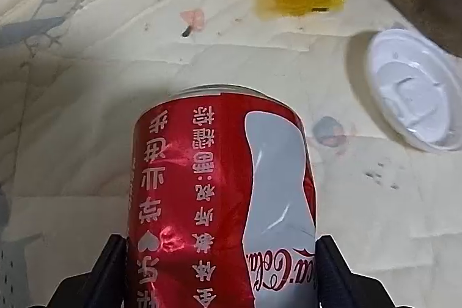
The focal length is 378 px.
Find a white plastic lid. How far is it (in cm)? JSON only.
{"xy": [421, 100], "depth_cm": 23.6}
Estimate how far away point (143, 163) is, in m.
0.112
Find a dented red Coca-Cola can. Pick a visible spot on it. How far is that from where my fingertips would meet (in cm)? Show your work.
Where the fingertips would meet: at (221, 245), depth ≈ 13.1 cm
Dented red Coca-Cola can: at (218, 259), depth ≈ 9.6 cm
Ahead = object depth - fingertip depth = 9.6 - 13.1 = -3.5 cm
Right of the fingertips ≈ 0.0 cm
Down from the fingertips ≈ -0.5 cm
Straight-line distance = √(ahead² + right² + down²) = √((-3.5)² + 0.0² + (-0.5)²) = 3.5 cm
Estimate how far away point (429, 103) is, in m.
0.237
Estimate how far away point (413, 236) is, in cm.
18.7
